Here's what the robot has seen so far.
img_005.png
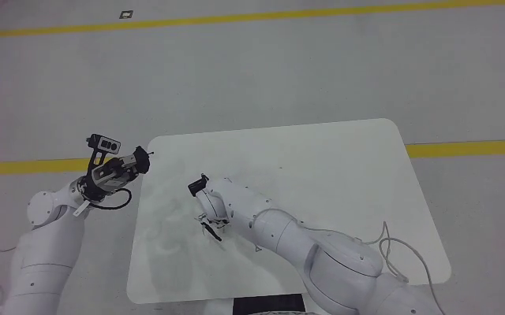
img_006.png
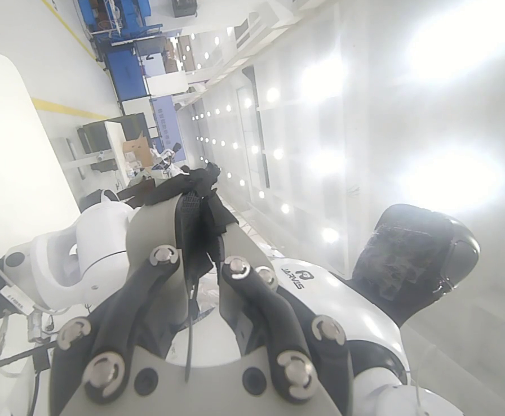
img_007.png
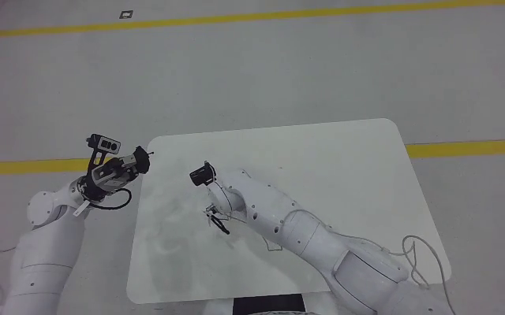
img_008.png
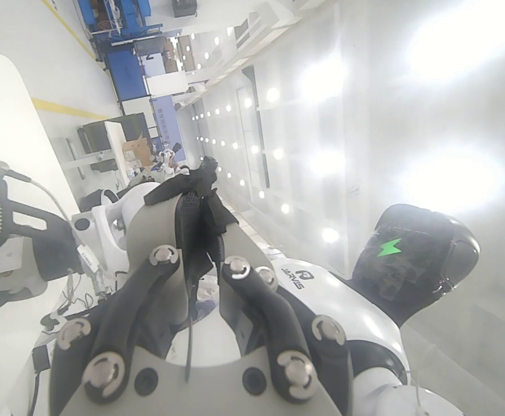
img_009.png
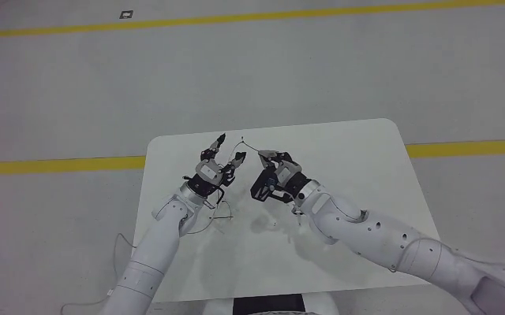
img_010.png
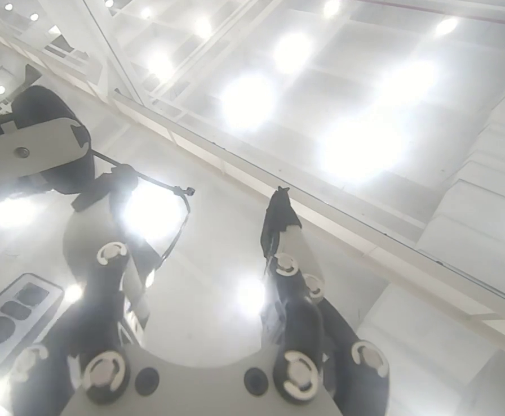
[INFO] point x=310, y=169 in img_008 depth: 617 cm
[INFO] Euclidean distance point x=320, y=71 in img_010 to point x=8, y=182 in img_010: 529 cm
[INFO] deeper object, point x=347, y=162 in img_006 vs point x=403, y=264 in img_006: point x=347, y=162 in img_006
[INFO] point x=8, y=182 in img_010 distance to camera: 11 cm
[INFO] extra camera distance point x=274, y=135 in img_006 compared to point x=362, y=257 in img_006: 630 cm
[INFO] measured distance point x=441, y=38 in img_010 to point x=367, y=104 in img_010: 149 cm
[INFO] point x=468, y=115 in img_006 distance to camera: 372 cm
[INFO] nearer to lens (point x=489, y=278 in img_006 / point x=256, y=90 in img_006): point x=489, y=278 in img_006
